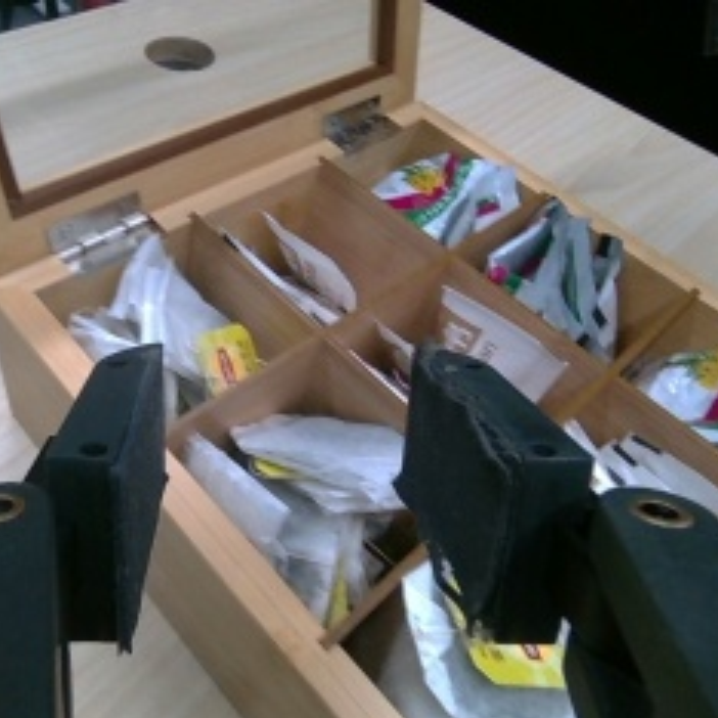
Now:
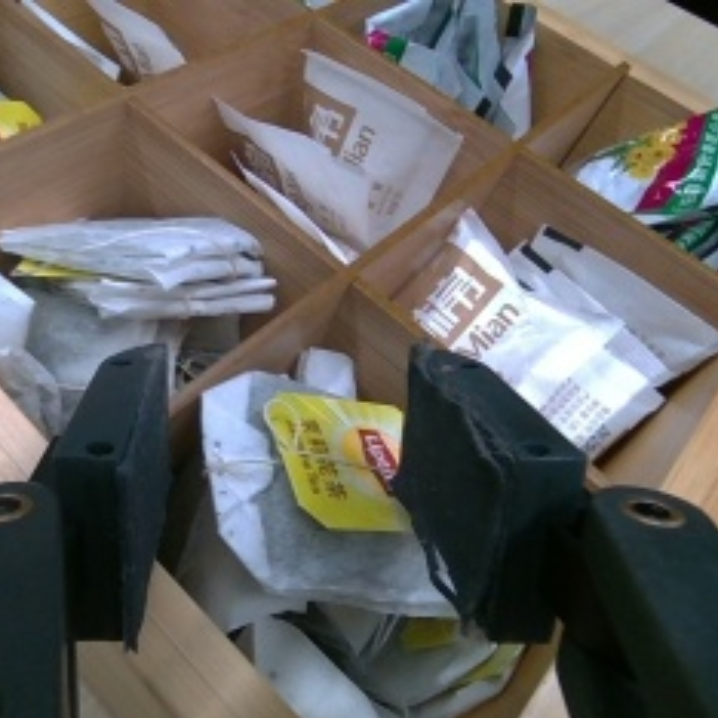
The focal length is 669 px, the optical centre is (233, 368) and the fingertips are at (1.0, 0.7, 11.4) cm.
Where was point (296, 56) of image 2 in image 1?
[436, 288]
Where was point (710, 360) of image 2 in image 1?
out of view
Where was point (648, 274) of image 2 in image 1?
[714, 478]
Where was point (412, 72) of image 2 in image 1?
[526, 304]
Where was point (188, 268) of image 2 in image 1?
[378, 476]
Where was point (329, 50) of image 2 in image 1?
[462, 286]
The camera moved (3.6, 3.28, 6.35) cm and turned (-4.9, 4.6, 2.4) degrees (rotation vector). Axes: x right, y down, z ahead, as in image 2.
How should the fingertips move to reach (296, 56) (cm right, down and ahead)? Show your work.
In image 1: (436, 288)
Lens distortion: small
Without the rotation = (436, 288) rotated by (4.9, -4.6, -2.4) degrees = (376, 224)
Shift in y = 224 - 56 = 168 px
Pixels from centre = 224 - 368 = -144 px
Depth = (focal length · move down - pixels from centre · move ahead) / shift = (669 · 3.28 - (-144) · 6.35) / 168 = (2194.32 - (-914.4)) / 168 = 3108.72 / 168 = 18.5 cm
Right of the camera = (x - centre x) · depth / focal length = (296 - 233) · 18.5 / 669 = 1.7 cm
Down from the camera = (y - centre y) · depth / focal length = (56 - 368) · 18.5 / 669 = -8.6 cm
From the fingertips = (right, down, depth) - fingertips = (1.7, -8.6, 18.5) - (1.0, 0.7, 11.4) = (0.7, -9.3, 7.1) cm
Between the fingers? no
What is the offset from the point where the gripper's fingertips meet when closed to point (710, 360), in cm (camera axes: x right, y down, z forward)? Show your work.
In image 1: out of view, so can't triangulate
Depth by eye ≈ 15.7 cm
Right of the camera = (x - centre x) · depth / focal length = (710 - 233) · 15.7 / 669 = 11.2 cm
Down from the camera = (y - centre y) · depth / focal length = (360 - 368) · 15.7 / 669 = -0.2 cm
From the fingertips = (right, down, depth) - fingertips = (11.2, -0.2, 15.7) - (1.0, 0.7, 11.4) = (10.2, -0.9, 4.3) cm
Between the fingers? no
